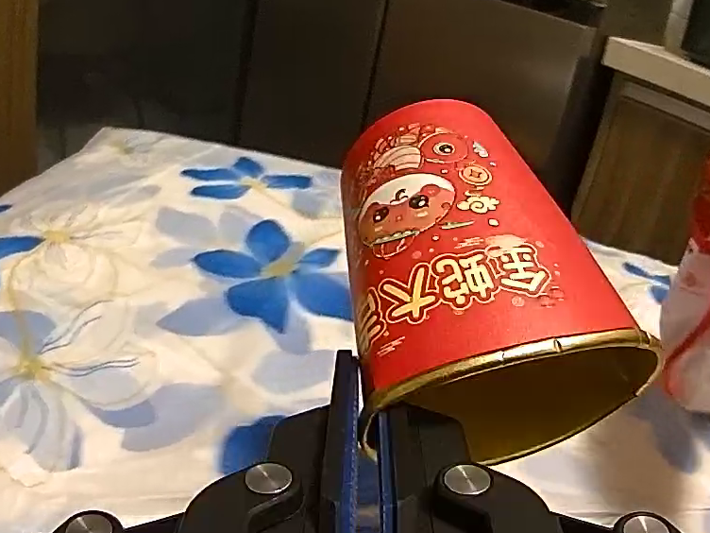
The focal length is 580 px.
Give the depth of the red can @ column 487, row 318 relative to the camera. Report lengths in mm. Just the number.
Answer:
102
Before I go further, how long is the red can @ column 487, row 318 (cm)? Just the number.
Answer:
9.7
